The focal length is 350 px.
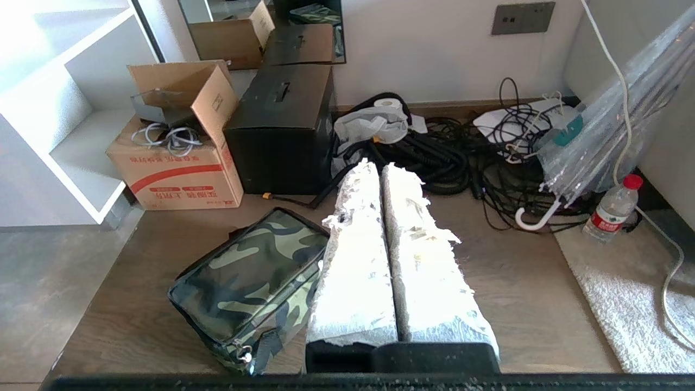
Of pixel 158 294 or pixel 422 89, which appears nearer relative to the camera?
pixel 158 294

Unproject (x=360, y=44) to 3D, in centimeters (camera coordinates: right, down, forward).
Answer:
(3.5, -48.6, 111.2)

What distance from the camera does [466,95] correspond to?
1.242 metres

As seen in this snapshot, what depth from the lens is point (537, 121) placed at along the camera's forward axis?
1102mm

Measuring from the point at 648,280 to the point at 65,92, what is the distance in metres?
1.787

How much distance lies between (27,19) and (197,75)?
494 millimetres

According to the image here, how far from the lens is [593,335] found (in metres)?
0.713

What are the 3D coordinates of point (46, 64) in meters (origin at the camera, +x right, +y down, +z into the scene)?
(-0.653, -0.286, 0.754)

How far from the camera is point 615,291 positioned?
2.530 feet

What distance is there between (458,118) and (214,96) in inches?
32.66

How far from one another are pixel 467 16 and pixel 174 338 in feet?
3.811

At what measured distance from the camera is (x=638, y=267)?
0.809 m

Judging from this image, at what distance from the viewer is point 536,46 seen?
1105 mm

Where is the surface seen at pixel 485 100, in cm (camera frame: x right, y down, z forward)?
(48.7, -34.6, 125.5)

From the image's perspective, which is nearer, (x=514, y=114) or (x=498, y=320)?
(x=498, y=320)

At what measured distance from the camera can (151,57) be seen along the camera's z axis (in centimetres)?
114.8

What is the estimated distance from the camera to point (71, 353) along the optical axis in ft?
2.484

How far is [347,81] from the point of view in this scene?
3.967 ft

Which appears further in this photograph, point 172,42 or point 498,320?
point 172,42

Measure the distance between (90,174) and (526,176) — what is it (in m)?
1.257

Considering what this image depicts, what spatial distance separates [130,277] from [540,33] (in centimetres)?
136.1
